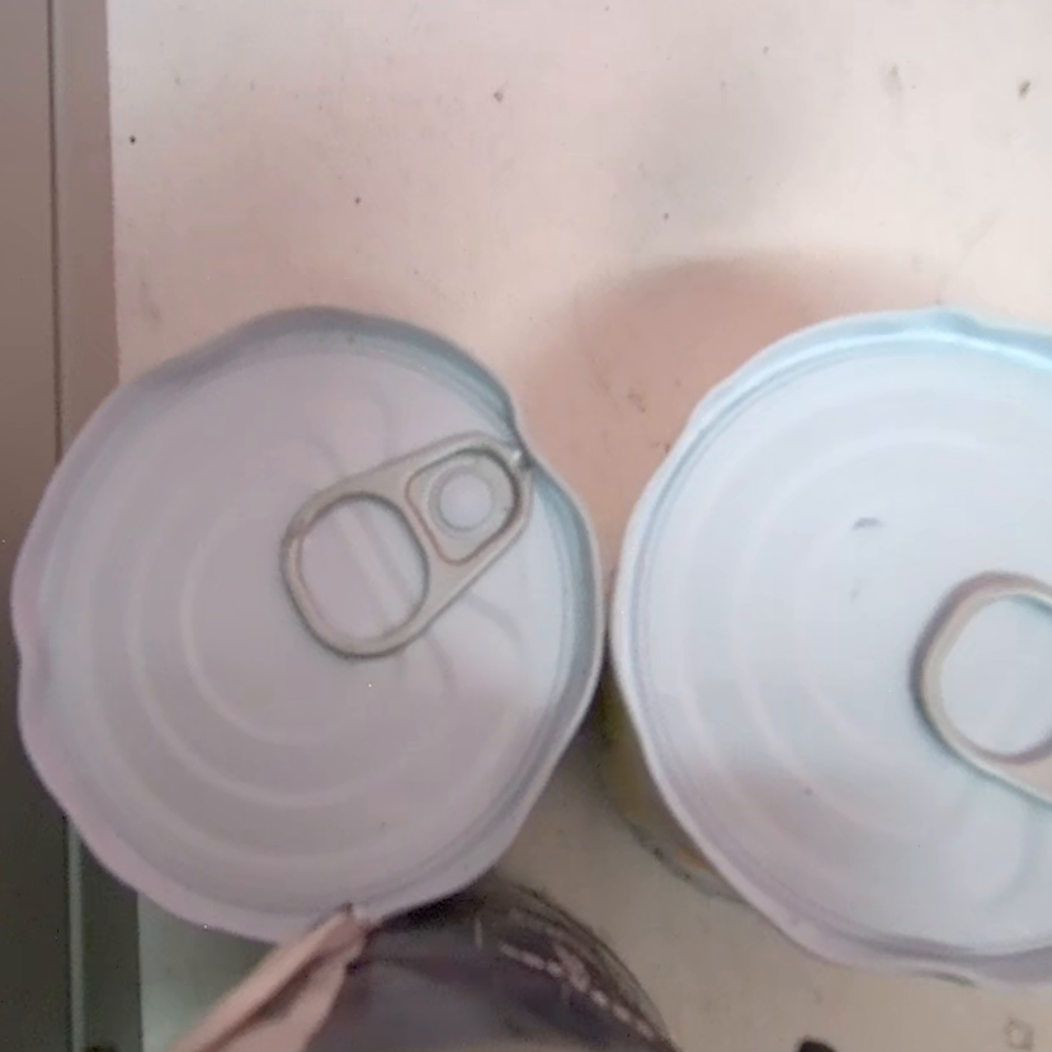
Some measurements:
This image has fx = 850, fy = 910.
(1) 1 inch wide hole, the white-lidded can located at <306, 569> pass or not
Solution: no
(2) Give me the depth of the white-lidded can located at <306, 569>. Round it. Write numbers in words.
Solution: four inches
